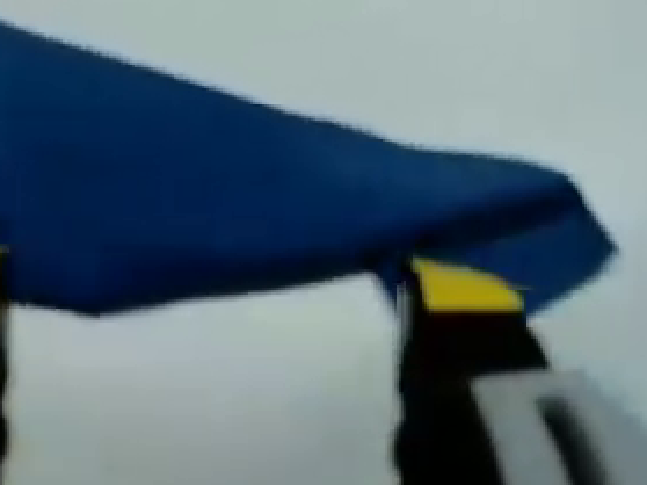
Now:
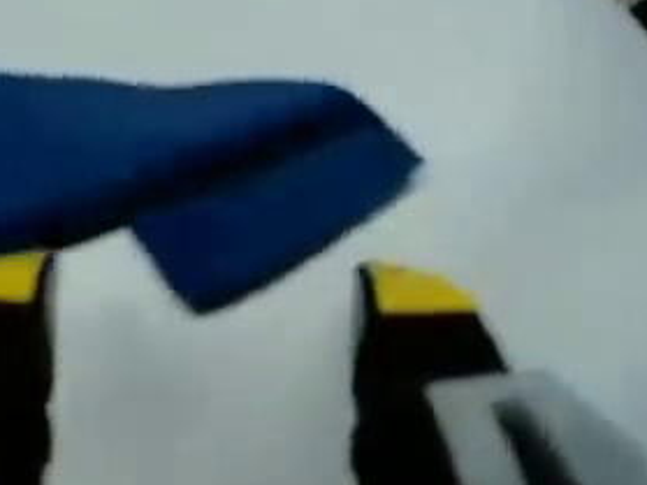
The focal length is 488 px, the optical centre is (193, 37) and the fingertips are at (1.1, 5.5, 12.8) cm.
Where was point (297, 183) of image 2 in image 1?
[520, 257]
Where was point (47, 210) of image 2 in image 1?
[290, 251]
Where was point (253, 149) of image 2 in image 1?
[484, 221]
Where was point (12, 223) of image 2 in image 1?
[245, 258]
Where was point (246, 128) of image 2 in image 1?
[488, 202]
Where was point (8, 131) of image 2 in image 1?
[250, 160]
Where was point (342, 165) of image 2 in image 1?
[549, 246]
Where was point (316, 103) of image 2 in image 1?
[548, 189]
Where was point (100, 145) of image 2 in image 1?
[356, 196]
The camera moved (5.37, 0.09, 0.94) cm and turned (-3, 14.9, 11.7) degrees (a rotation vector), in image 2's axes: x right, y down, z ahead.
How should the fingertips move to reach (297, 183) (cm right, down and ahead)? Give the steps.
In image 1: (520, 257)
Lens distortion: too large to triangulate
Depth by eye ≈ 14.7 cm
Right of the camera ≈ 3.3 cm
Down from the camera ≈ 4.6 cm
Offset = (right, down, depth) - fingertips = (3.3, 4.6, 14.7) - (1.1, 5.5, 12.8) = (2.2, -0.9, 1.9) cm
Is that point where the fingertips would close? no
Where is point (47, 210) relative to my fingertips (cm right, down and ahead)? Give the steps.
In image 1: (290, 251)
Lens distortion: too large to triangulate
Depth by eye ≈ 14.7 cm
Right of the camera ≈ -4.8 cm
Down from the camera ≈ 5.6 cm
Offset = (right, down, depth) - fingertips = (-4.8, 5.6, 14.7) - (1.1, 5.5, 12.8) = (-5.9, 0.1, 1.9) cm
Is that point where the fingertips would close? no
